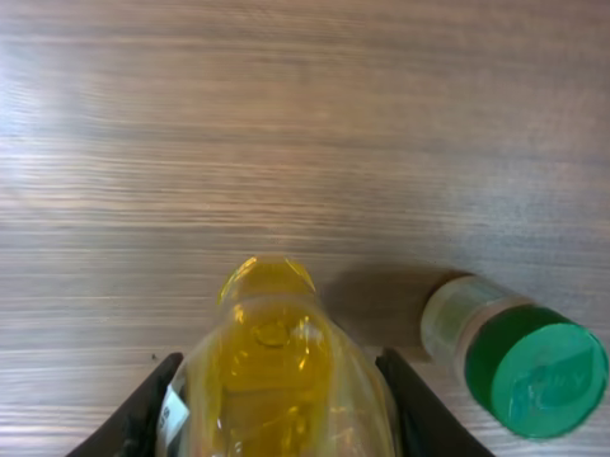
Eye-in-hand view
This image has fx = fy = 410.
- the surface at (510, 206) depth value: 28.3 centimetres.
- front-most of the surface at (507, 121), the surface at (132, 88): The surface at (132, 88).
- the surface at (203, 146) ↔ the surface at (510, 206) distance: 20.5 centimetres.
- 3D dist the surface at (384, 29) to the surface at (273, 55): 6.9 centimetres.
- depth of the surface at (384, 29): 25.1 centimetres.
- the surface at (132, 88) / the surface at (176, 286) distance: 12.1 centimetres.
